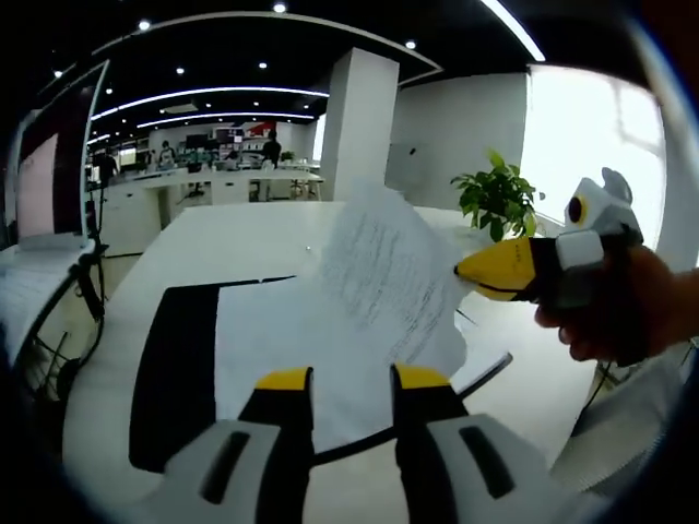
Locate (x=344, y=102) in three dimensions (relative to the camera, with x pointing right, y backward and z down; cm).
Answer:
(-9.0, -233.1, -196.6)

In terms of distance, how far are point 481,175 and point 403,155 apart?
9.491ft

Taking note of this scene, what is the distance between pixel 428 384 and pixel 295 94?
21.777 feet

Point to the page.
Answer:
(382, 274)

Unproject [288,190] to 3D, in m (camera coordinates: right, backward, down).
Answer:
(-1.330, -4.575, -1.514)

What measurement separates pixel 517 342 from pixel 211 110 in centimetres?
724.5

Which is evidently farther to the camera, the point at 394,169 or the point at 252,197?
the point at 252,197

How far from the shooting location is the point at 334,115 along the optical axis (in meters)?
2.578

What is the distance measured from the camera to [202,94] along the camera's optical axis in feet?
11.543

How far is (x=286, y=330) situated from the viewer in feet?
0.925

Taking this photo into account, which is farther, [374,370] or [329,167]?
[329,167]

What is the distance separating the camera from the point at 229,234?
0.574m

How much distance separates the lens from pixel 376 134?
2.667m

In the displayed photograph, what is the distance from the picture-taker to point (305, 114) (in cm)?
564.0

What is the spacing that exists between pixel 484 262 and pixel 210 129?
7.328m

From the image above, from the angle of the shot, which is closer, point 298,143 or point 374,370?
point 374,370

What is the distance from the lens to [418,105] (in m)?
2.985

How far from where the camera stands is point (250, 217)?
0.736m
